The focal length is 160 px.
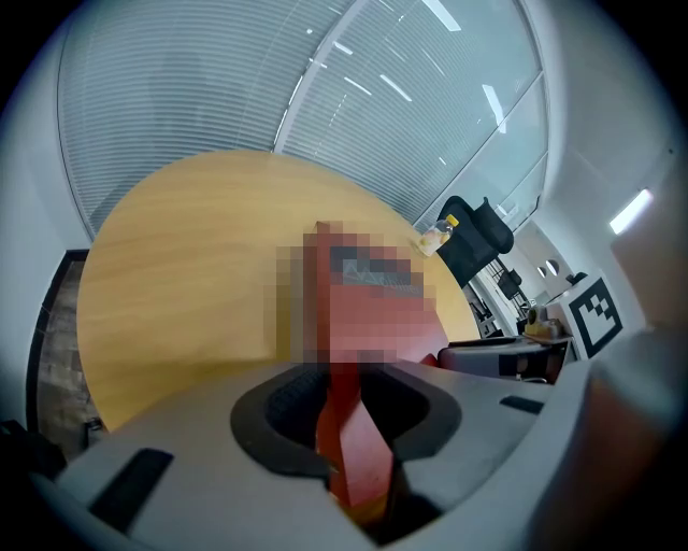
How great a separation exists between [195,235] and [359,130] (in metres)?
0.77

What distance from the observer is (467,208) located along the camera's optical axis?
27.08 inches

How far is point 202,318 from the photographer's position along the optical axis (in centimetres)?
13.1

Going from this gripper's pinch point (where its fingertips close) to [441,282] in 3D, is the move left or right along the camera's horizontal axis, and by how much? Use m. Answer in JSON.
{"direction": "right", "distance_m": 0.320}

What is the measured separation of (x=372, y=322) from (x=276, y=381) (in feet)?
0.28

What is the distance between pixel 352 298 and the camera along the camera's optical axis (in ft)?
0.44

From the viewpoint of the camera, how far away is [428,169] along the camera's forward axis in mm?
841

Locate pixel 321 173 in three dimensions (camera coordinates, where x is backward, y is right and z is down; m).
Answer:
(-0.590, -0.084, -0.411)

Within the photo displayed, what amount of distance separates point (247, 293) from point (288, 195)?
0.29 metres

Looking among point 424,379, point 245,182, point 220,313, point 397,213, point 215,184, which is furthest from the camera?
point 397,213

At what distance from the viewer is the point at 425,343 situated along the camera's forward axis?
0.475 feet

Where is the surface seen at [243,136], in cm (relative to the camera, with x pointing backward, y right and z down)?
(-45.2, -38.0, -53.6)

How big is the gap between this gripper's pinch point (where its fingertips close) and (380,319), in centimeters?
3.8

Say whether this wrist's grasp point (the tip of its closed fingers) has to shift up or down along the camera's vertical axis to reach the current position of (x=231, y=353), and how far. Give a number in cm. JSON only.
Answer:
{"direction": "down", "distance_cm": 2.0}

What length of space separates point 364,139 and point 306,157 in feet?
0.93

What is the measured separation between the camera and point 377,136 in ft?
2.03

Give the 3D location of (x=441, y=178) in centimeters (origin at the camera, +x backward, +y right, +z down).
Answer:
(-92.0, 67.5, -67.1)

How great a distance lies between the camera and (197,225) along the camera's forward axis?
188mm

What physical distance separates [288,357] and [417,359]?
0.12m

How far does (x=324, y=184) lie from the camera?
0.52m

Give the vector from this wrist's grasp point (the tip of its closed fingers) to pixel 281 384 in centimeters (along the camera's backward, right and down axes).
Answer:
(4.8, -3.5, -0.5)

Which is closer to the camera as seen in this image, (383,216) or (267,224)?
(267,224)

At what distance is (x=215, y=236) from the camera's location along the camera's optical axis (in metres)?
0.20

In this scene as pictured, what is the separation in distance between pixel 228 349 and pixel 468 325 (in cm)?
57.4

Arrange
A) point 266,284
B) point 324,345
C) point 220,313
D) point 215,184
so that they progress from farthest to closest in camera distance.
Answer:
1. point 215,184
2. point 266,284
3. point 220,313
4. point 324,345

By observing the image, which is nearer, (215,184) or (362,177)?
(215,184)

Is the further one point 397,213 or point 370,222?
point 397,213
